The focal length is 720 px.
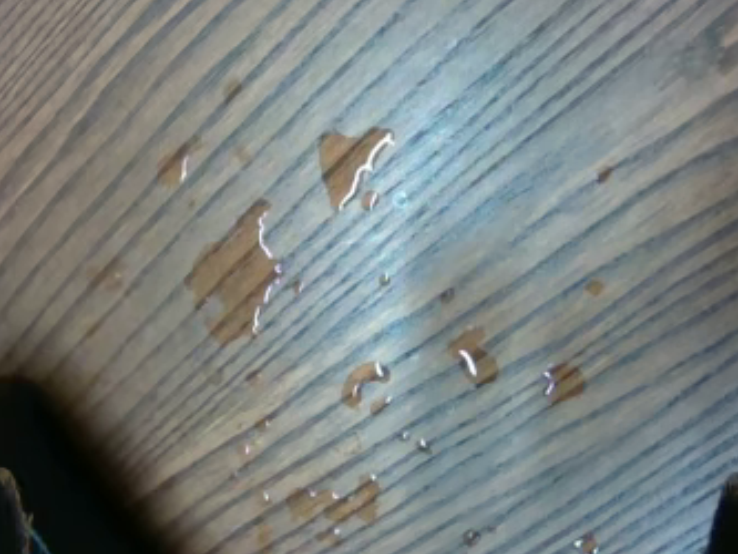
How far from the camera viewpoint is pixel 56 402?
0.257 metres

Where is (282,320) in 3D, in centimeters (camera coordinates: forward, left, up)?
(22.8, 2.7, -1.3)

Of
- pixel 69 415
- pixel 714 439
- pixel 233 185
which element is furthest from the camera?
pixel 69 415

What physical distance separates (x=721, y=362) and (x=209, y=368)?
153mm

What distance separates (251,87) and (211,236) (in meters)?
0.049

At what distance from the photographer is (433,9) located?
203 mm

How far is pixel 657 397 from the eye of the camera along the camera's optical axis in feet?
0.653

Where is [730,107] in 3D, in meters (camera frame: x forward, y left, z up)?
(0.185, -0.094, 0.044)

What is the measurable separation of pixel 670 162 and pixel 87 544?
206mm

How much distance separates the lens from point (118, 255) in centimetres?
24.3

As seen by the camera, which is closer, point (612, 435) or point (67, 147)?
point (612, 435)

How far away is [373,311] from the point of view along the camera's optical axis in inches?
8.63

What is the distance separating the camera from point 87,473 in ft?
0.818

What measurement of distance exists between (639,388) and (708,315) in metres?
0.027

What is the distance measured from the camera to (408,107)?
0.208 metres

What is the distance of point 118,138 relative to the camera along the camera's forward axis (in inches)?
9.34

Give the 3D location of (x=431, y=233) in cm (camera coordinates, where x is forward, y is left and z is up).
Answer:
(21.1, -1.8, 1.3)

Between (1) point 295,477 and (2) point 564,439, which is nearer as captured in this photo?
(2) point 564,439

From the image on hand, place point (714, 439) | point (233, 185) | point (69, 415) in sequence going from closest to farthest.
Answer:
point (714, 439)
point (233, 185)
point (69, 415)

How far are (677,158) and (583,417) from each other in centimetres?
7.6

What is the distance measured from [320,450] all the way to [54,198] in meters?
0.126

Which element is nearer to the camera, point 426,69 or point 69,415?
point 426,69

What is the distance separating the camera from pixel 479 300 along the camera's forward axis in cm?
20.9
